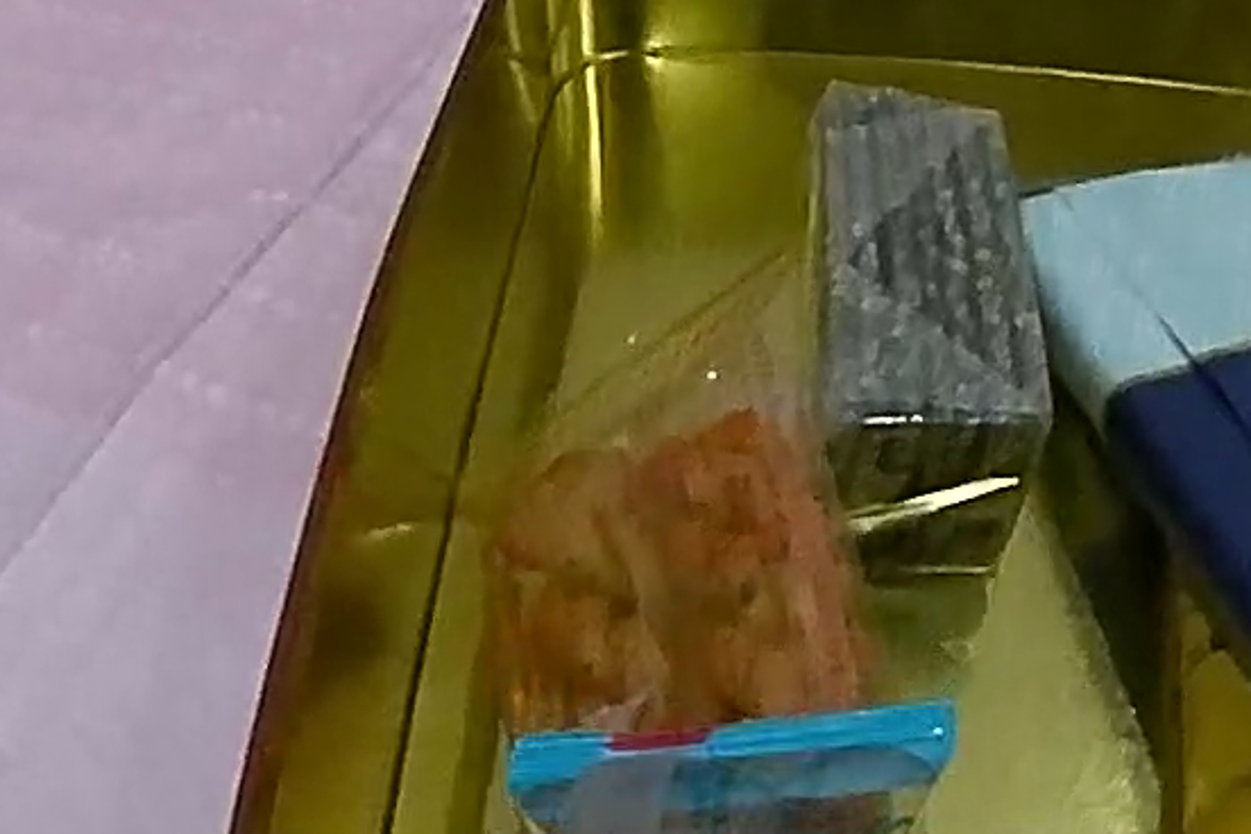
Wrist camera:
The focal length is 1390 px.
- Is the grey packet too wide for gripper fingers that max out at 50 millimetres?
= No.
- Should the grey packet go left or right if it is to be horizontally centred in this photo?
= left
